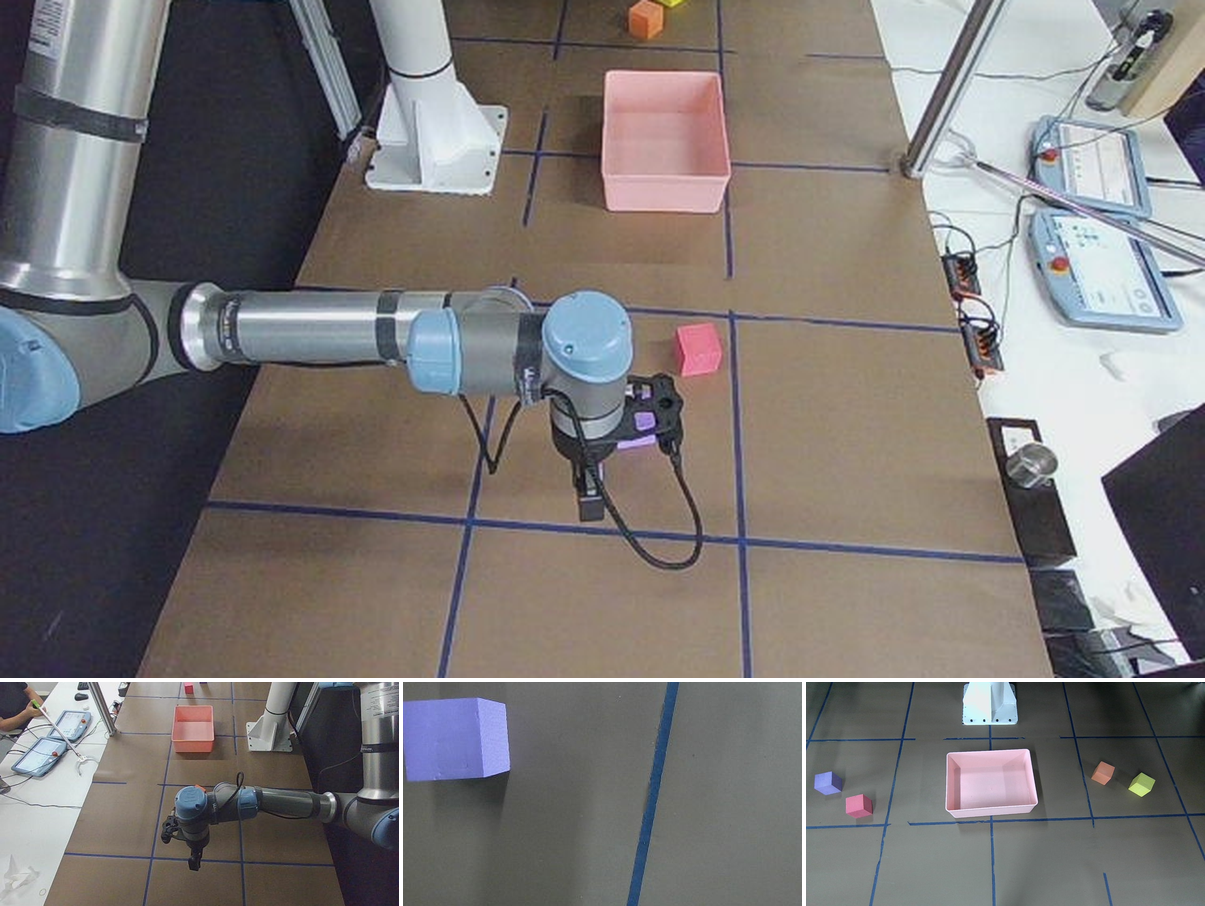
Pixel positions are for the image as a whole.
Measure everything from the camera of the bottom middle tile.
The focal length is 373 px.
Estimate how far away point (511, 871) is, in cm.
34.5
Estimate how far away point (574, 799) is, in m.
0.342
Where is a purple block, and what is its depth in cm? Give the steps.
Position in the image: (453, 739)
Endpoints: (452, 698), (457, 778)
Size in the image = √((457 - 452)² + (778 - 698)²) = 80 px
Real size ≈ 6.1 cm
Distance = focal length · real size / size in the image = 373 · 6.1 / 80 = 28.4 cm
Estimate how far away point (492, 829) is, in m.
0.344
